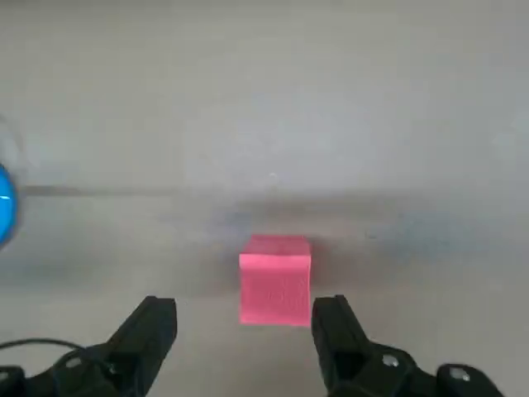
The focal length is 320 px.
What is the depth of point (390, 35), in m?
0.360
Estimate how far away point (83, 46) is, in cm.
39.2
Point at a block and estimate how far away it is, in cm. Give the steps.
Location: (276, 279)
Edges: (241, 279), (310, 281)
Apparent size = sqrt((310 - 241)^2 + (281 - 279)^2) = 69 px
Physical size: about 5.7 cm
Depth = focal length * physical size / apparent size = 320 * 5.7 / 69 = 26.4 cm
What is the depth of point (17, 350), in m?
0.429
